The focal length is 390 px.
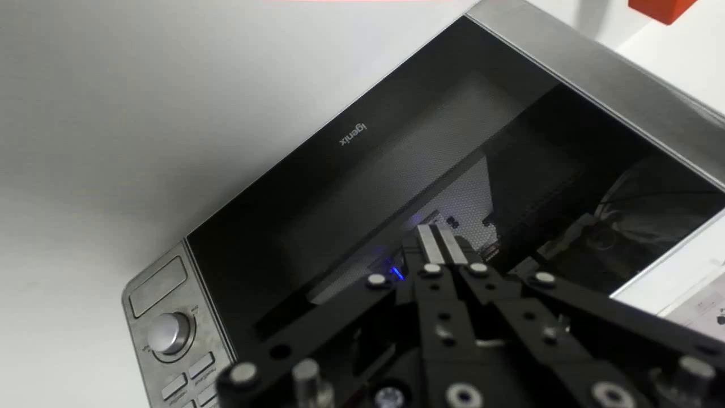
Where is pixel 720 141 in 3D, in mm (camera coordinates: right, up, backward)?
(224, 38, -239)

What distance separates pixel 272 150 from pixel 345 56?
10.4 cm

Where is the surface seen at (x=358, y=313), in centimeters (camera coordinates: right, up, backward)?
(0.1, -3.0, -10.4)

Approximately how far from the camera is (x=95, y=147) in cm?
26.2

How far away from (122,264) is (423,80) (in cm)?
31.5

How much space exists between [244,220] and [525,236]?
225mm

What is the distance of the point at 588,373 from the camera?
0.074 meters

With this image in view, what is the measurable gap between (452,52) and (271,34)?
0.156 m

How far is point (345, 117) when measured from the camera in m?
0.346

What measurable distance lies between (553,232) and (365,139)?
6.34 inches

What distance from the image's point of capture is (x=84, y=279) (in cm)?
33.9

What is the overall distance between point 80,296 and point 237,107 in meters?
0.230

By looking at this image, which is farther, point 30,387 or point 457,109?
point 30,387

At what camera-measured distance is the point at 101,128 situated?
10.02 inches

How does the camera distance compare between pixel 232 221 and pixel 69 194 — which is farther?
pixel 232 221

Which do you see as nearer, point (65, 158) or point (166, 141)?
point (65, 158)

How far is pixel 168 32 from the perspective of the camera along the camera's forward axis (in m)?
0.234

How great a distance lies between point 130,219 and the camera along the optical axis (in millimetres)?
320

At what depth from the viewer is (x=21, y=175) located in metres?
0.249

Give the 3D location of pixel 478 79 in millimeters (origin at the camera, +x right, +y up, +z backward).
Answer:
(99, 101, -316)

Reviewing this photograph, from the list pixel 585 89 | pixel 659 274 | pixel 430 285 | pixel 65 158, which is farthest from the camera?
pixel 585 89

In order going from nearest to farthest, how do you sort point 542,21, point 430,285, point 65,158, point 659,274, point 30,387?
point 430,285, point 659,274, point 65,158, point 542,21, point 30,387

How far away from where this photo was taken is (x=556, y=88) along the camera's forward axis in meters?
0.288
